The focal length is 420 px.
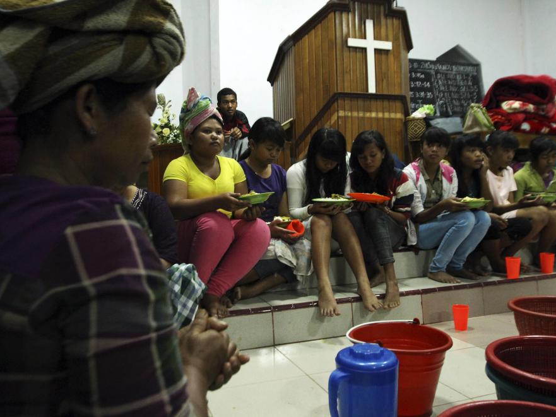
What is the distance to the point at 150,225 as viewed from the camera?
2036mm

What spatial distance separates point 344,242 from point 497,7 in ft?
22.5

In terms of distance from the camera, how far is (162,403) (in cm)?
44

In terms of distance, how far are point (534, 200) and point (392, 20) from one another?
2410 mm

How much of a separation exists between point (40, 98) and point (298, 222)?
83.0 inches

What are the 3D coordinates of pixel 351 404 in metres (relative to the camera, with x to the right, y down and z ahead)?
(0.20, 0.52, 1.12)

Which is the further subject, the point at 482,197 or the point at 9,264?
the point at 482,197

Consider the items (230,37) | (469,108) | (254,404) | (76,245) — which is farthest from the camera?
(230,37)

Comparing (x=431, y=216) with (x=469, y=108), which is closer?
(x=431, y=216)

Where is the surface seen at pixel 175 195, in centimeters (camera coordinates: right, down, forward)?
(-55, -7, 224)

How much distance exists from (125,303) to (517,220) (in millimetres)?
3365

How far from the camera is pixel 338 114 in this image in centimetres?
401

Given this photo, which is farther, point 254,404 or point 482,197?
point 482,197

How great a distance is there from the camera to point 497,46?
23.7 ft

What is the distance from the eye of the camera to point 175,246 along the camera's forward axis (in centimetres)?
211

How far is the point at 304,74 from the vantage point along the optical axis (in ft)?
14.7

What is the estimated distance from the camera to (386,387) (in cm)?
112

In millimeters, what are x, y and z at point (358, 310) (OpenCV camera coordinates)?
(463, 586, 2407)

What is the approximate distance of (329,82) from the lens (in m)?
4.23

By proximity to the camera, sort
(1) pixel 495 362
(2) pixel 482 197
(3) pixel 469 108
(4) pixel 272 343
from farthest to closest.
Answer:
(3) pixel 469 108 > (2) pixel 482 197 > (4) pixel 272 343 > (1) pixel 495 362

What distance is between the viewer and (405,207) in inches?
114

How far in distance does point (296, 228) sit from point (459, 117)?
10.2 ft

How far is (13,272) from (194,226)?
178 cm
